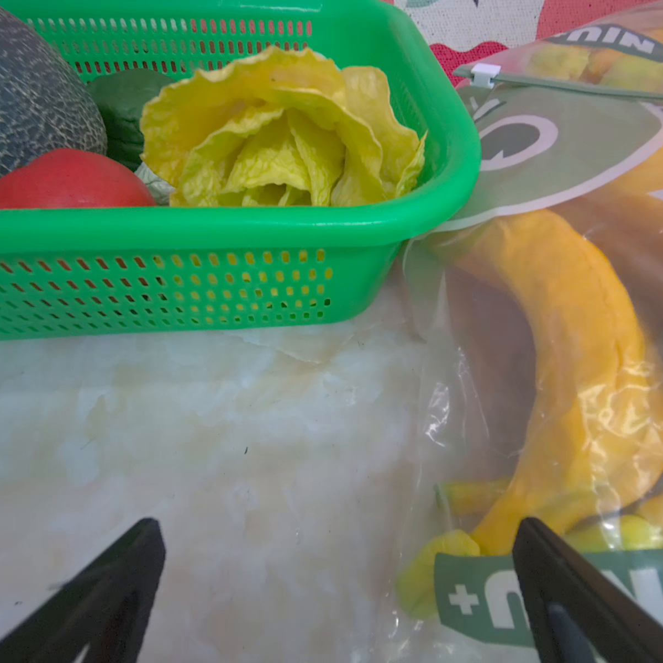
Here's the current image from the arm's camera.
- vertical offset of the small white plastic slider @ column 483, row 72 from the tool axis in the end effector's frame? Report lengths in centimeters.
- 11.2 cm up.
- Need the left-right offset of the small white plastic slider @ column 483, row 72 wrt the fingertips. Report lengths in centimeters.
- 7.4 cm to the right.
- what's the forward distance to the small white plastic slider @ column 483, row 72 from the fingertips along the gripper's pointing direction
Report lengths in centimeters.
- Roughly 17.0 cm.
